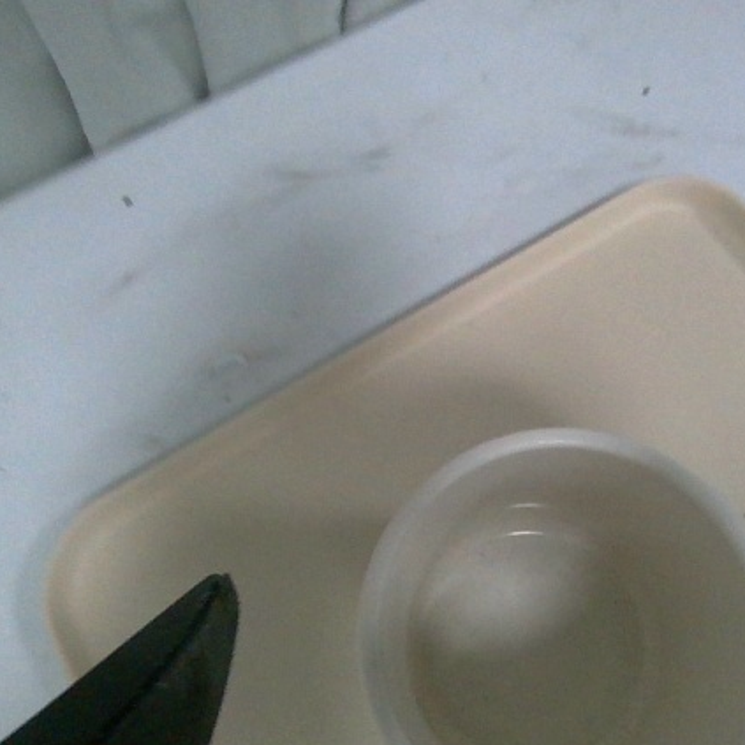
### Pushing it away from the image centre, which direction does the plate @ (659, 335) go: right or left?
right

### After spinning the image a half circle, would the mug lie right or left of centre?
left

